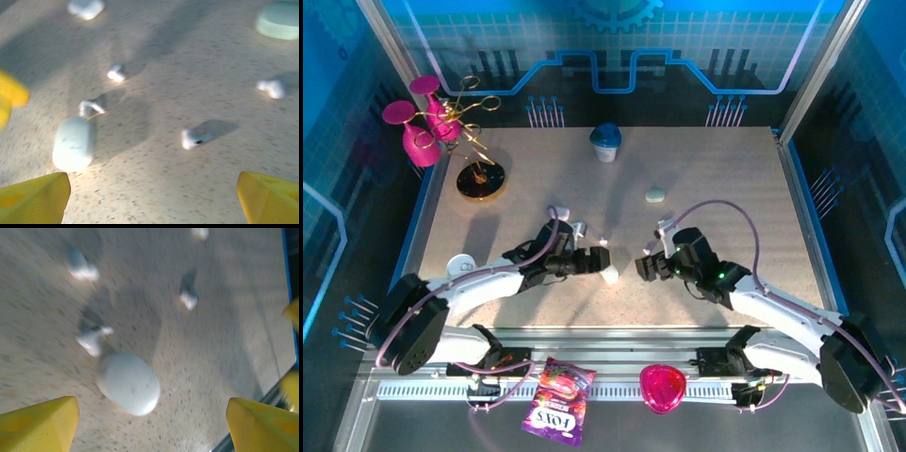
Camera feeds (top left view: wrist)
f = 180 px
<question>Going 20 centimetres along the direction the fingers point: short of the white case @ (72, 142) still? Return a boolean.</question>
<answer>False</answer>
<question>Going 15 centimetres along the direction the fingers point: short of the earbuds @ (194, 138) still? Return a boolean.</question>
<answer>False</answer>
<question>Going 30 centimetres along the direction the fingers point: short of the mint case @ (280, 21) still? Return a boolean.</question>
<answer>False</answer>
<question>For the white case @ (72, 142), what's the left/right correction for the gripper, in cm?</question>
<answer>Left by 8.5 centimetres.</answer>
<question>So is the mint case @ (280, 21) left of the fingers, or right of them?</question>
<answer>Right.</answer>
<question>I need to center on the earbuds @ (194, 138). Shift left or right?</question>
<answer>Right.</answer>
